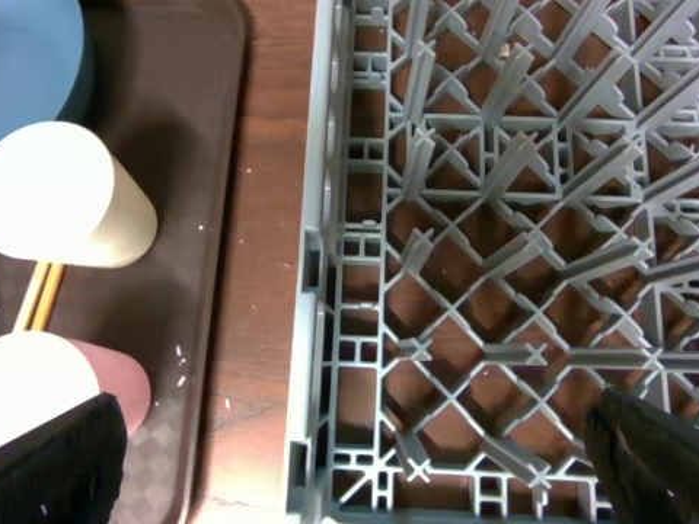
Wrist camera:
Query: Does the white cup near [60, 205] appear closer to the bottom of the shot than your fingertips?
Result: No.
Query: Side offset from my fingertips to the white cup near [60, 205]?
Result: Looks like 15.1 cm left.
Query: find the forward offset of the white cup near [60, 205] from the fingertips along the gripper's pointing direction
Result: The white cup near [60, 205]: 16.0 cm.
